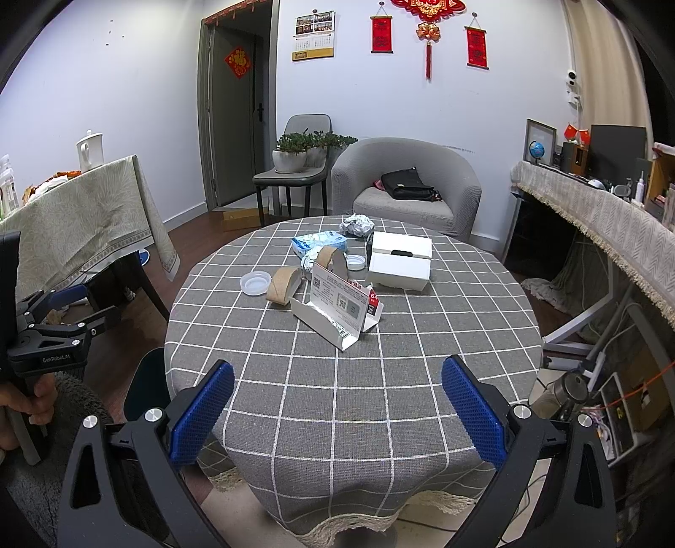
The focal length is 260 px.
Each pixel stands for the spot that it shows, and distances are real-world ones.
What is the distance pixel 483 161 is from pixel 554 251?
743mm

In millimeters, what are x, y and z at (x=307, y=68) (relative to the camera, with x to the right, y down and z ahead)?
(-212, -1545, 1362)

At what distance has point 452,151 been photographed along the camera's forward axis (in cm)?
130.1

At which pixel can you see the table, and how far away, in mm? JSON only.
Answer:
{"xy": [359, 380], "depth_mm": 207}

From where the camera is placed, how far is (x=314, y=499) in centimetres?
13.6

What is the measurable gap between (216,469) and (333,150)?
1.802 m

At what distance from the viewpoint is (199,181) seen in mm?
2122

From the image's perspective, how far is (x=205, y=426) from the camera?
0.074 metres

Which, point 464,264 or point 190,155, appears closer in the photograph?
point 464,264

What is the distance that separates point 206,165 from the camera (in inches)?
83.02

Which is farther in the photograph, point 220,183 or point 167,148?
point 220,183

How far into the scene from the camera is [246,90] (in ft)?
6.896

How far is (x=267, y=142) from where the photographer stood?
2.760 meters

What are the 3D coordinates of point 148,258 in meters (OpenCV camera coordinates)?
(-1.326, -0.181, 1.469)

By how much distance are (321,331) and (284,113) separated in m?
1.940

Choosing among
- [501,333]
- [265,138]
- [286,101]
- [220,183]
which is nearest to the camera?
[501,333]

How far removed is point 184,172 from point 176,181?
120mm

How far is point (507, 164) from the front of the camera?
130.0 centimetres
